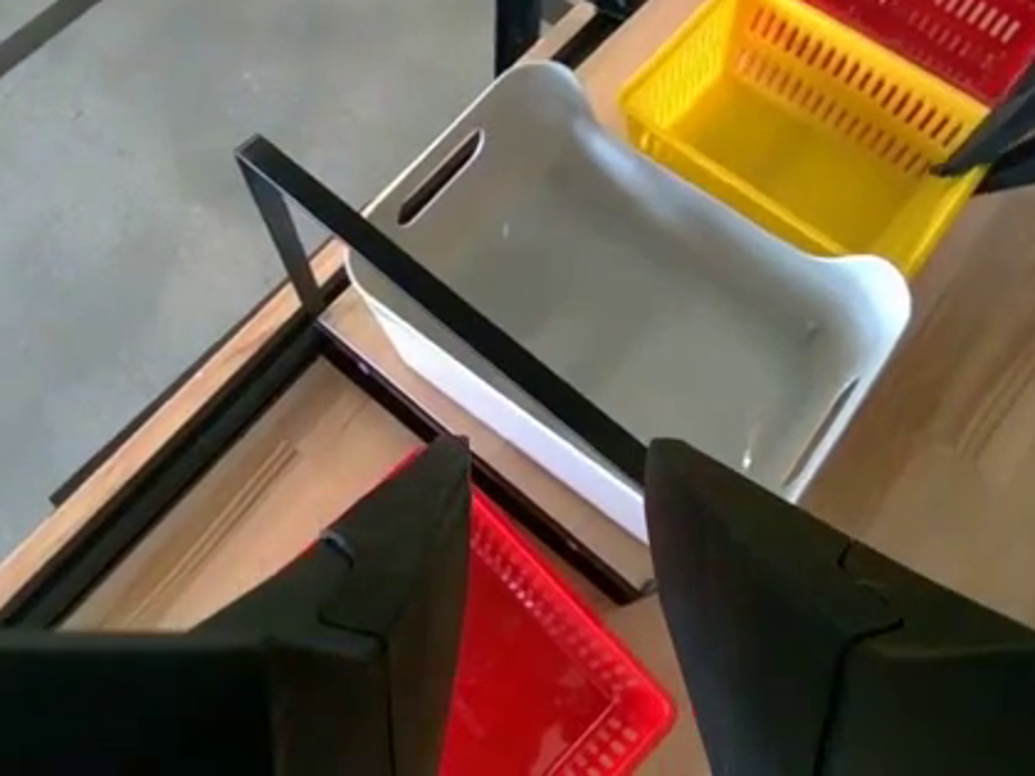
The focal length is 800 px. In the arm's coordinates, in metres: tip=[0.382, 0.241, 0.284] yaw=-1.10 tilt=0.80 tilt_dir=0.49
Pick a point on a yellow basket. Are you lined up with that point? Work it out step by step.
Yellow basket: at (776, 107)
Where the gripper would land, going straight down: (535, 649)
Error right in the image ≈ 0.143 m
Error up in the image ≈ 0.286 m
Image right, in the arm's axes = (cos(yaw), sin(yaw)) = (cos(-1.10), sin(-1.10)) = (0.454, -0.891)
Image up, in the arm's axes = (-sin(yaw), cos(yaw)) = (0.891, 0.454)
Move = error right · image right + error up · image up = 0.143 · (0.454, -0.891) + 0.286 · (0.891, 0.454) = (0.320, 0.002) m
Goal = tip + move = (0.382, 0.241) + (0.320, 0.002) = (0.702, 0.243) m
Distance to move = √(0.320² + 0.002²) = 0.320 m
Lined up (within 0.02 m)? 0.320 ≥ 0.02, so no
